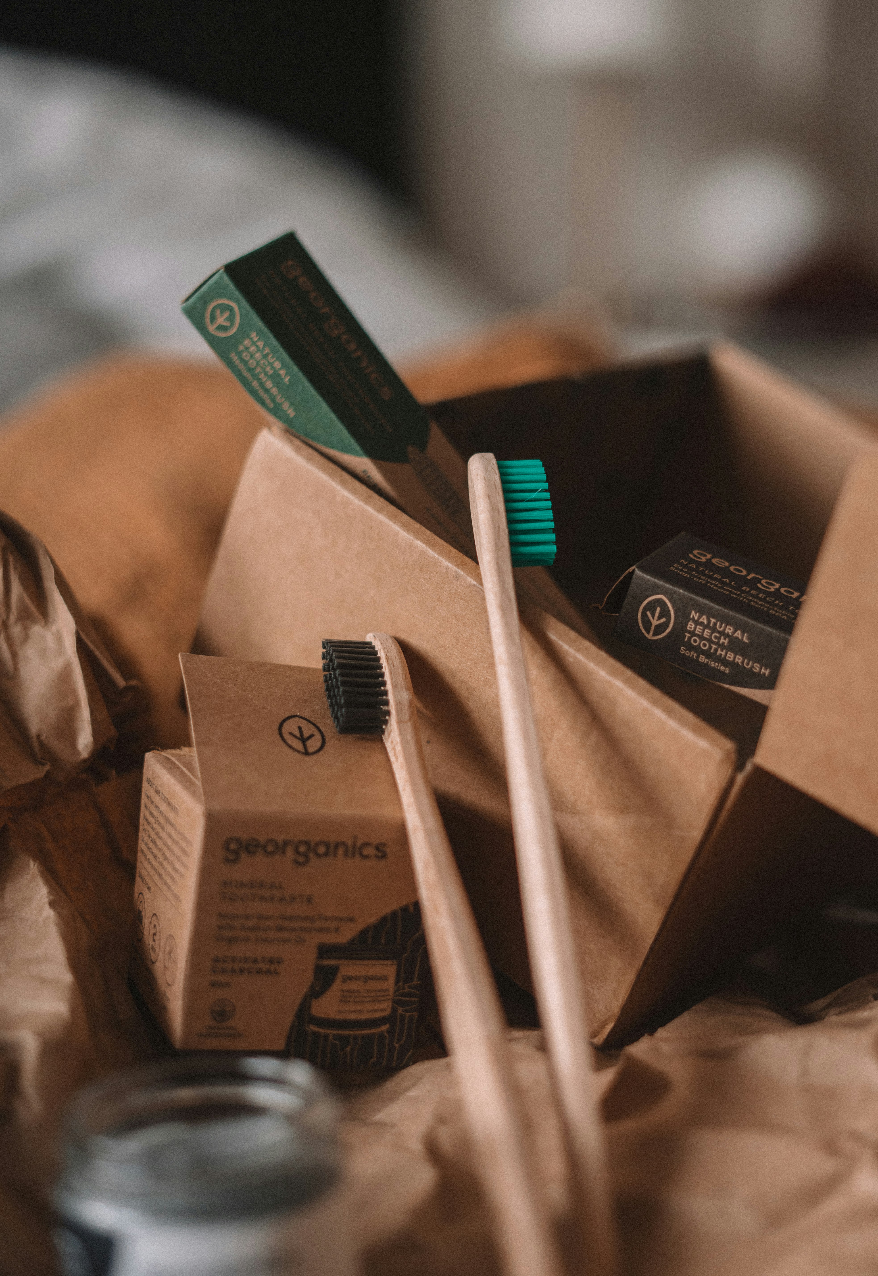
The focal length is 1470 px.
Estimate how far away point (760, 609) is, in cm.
37.1
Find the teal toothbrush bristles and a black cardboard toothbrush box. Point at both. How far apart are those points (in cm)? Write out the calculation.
Teal toothbrush bristles: at (528, 513), depth ≈ 38.8 cm
Black cardboard toothbrush box: at (708, 611), depth ≈ 37.3 cm
Offset across the image ≈ 5.2 cm
Depth offset = 38.8 - 37.3 = 1.5 cm
Straight-line distance = √(offset across the image² + depth offset²) = √(5.2² + 1.5²) = 5.4 cm
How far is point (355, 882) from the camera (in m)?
0.348
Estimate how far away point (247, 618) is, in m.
0.442
